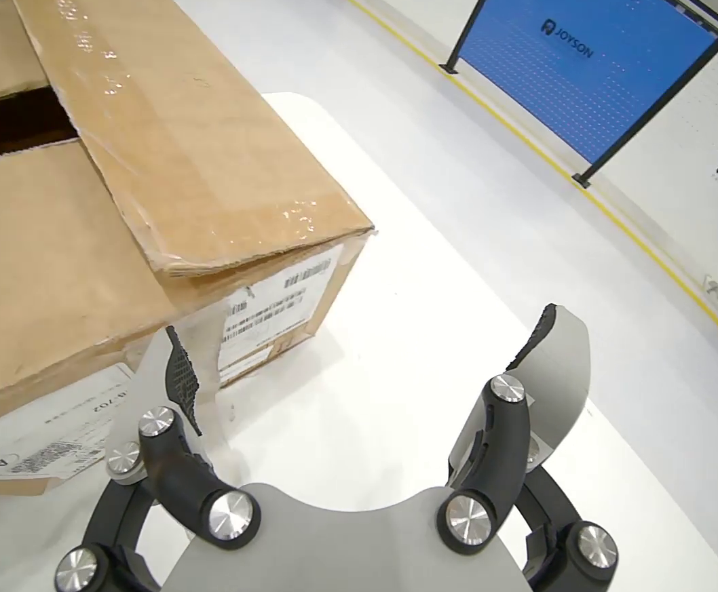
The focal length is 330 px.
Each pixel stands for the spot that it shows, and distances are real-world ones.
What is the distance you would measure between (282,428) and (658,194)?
286.3cm

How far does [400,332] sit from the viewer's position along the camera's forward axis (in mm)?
361

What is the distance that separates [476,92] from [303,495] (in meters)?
3.077

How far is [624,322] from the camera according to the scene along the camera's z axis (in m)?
1.618

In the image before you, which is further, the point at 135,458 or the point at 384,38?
the point at 384,38

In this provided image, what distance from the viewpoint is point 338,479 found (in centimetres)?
27.0

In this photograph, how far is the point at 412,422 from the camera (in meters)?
0.314

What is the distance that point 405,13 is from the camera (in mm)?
2727

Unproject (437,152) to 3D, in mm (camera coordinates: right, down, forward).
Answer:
(437, -831, 1893)

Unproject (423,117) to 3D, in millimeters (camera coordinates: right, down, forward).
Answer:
(388, -1129, 2060)

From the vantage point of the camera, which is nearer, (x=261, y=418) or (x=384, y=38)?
(x=261, y=418)

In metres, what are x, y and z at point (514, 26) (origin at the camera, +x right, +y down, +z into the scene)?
(1.109, -1.948, 2.235)

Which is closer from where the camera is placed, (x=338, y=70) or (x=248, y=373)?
(x=248, y=373)

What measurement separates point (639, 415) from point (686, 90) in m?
1.950

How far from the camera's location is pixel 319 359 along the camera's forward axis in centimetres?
31.6

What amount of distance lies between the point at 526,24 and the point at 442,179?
155.4 centimetres

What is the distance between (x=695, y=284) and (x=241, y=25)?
3.443 meters

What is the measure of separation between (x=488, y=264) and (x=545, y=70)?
1.793 metres

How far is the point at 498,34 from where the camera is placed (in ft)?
7.662

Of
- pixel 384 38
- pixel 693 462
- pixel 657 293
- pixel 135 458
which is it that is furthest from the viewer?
pixel 384 38

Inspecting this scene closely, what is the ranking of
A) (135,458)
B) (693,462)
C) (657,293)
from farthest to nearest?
(657,293) > (693,462) > (135,458)

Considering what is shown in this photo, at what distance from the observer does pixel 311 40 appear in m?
2.144

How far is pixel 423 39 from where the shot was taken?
273.0cm
